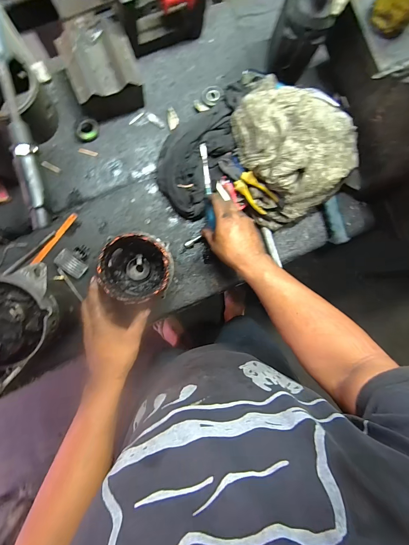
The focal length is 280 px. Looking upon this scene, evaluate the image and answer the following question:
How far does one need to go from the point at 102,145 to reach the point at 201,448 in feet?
1.89

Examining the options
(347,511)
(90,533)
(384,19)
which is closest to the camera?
(347,511)

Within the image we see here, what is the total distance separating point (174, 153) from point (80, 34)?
250mm

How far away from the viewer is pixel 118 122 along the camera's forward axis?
23.13 inches

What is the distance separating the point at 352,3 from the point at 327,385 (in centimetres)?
64.4

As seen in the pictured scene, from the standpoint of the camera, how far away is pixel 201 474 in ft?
0.77

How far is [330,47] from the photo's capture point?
576 millimetres

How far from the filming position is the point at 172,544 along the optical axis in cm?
19.3

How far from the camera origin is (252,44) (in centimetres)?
63.0

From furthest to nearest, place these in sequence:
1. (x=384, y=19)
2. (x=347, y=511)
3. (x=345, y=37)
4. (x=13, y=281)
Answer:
1. (x=345, y=37)
2. (x=384, y=19)
3. (x=13, y=281)
4. (x=347, y=511)

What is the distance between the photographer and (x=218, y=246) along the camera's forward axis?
505mm

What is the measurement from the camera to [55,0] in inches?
26.43

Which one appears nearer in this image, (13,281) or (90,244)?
(13,281)

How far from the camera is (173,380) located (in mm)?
391

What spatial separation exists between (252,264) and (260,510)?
12.99 inches

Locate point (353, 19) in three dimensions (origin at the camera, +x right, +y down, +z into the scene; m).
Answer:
(0.269, -0.457, 0.502)

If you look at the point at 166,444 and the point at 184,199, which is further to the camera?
the point at 184,199

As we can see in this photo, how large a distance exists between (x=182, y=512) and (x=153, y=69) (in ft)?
2.39

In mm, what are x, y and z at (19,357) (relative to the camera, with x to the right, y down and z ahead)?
(-283, 130, 425)

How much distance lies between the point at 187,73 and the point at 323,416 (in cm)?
67.4

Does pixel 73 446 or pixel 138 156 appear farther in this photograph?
pixel 138 156

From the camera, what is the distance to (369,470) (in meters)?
0.19

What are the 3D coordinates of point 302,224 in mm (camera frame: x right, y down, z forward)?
(224, -110, 637)
